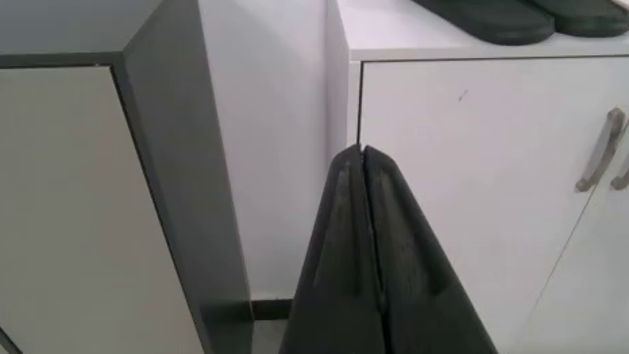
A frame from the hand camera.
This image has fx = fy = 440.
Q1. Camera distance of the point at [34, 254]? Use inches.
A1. 17.8in from the camera.

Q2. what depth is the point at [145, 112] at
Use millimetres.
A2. I'd say 366mm.

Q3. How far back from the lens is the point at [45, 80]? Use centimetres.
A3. Estimated at 32.9cm.

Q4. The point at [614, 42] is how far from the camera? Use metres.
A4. 0.328m or so.

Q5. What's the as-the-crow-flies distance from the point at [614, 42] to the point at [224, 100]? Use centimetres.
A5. It comes to 48.1cm.

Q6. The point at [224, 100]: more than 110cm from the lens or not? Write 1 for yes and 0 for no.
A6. 0

